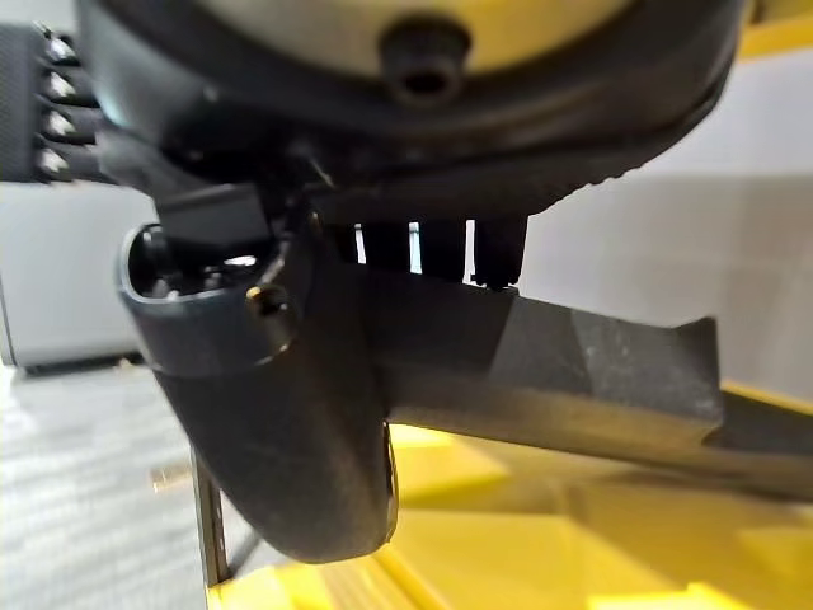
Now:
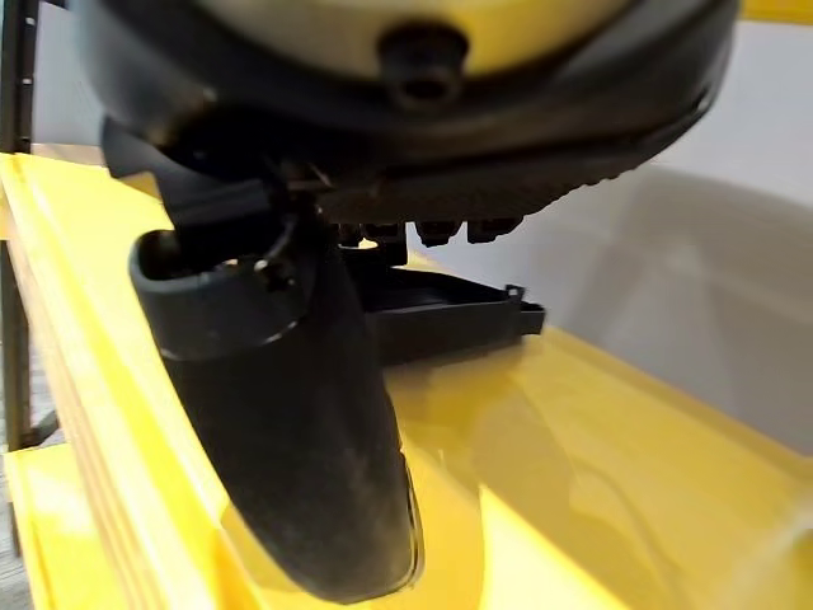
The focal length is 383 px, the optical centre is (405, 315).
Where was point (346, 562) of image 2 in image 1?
on the gripper
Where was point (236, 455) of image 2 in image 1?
on the gripper
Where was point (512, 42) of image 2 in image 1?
on the gripper
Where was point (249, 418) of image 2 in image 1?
on the gripper
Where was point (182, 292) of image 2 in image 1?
on the gripper
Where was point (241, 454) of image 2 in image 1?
on the gripper
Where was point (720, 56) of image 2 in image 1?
on the gripper
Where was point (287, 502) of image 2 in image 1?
on the gripper
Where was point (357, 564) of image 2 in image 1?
on the gripper
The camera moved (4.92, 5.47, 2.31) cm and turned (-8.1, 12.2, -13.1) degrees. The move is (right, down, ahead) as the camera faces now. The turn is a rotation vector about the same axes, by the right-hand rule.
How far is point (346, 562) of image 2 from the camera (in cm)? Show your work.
Match in image 1: it moves with the camera, so can't triangulate
Depth ~ 8.0 cm
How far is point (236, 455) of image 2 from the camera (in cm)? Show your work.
Match in image 1: it moves with the camera, so can't triangulate
Depth ~ 6.4 cm
